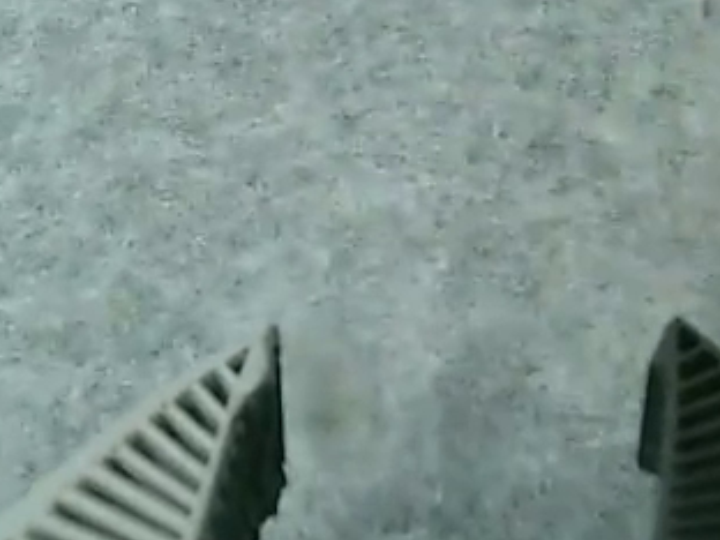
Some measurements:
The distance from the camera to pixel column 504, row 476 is 187 mm.
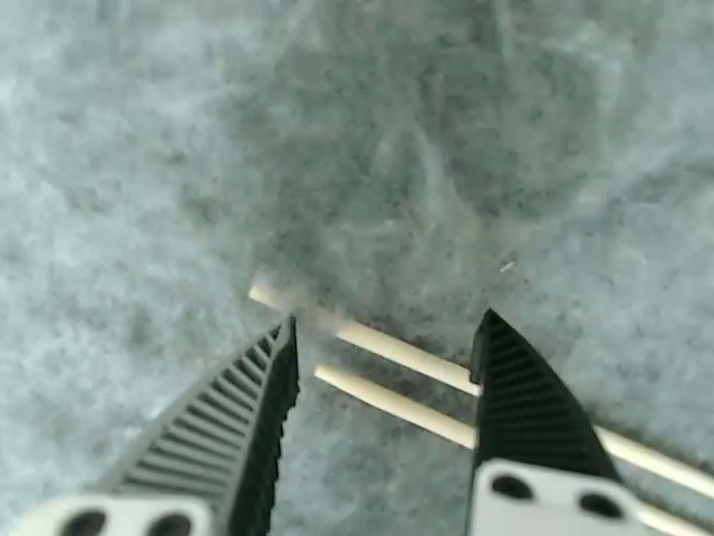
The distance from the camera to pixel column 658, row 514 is 147 mm.
